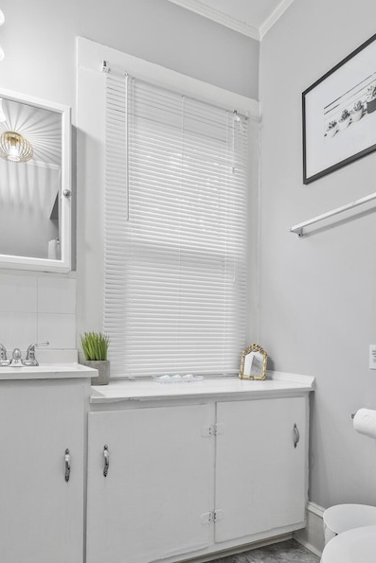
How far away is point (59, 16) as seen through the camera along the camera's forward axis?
2.26m

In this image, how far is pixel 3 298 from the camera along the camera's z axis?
6.37 ft

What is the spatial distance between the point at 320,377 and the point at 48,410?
122 cm

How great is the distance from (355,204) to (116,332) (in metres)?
1.24

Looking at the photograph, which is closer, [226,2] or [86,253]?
[86,253]

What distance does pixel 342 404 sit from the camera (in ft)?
5.91

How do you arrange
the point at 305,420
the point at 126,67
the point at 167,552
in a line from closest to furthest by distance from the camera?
1. the point at 167,552
2. the point at 305,420
3. the point at 126,67

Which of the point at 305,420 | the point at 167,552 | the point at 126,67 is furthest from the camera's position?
the point at 126,67

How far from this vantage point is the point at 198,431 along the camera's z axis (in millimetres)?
1710

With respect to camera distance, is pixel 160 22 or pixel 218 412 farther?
pixel 160 22

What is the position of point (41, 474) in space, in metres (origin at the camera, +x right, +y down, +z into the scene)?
(-0.52, 0.68, 1.44)

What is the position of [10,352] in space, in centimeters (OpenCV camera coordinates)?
(-79, 33, 191)

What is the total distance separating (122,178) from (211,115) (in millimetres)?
675

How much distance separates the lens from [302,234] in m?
2.19

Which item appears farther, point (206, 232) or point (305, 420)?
point (206, 232)

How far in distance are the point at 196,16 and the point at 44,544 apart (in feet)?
8.91

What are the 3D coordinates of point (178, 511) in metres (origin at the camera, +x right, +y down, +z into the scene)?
(-0.04, 0.94, 1.63)

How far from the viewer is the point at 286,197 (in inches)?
92.7

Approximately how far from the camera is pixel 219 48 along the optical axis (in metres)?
2.65

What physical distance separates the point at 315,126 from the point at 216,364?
1309 mm

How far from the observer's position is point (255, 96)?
8.91 feet

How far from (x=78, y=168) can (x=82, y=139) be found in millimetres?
148

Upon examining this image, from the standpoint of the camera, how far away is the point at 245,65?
2710mm
